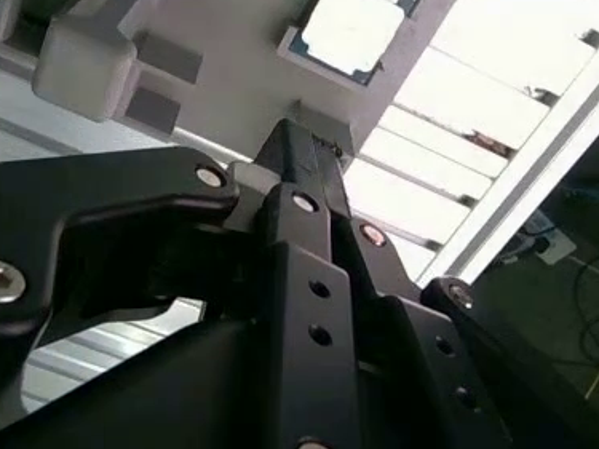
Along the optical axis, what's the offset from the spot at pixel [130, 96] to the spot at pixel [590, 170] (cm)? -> Approximately 98.5 centimeters
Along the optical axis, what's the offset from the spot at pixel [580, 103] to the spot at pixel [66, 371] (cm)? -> Approximately 11.8 centimeters
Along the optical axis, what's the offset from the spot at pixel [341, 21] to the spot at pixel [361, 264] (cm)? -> Approximately -20.4 centimeters
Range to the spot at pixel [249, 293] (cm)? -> Approximately 10.3 centimeters
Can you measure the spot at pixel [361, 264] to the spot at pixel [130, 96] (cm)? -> Approximately 23.5 centimeters
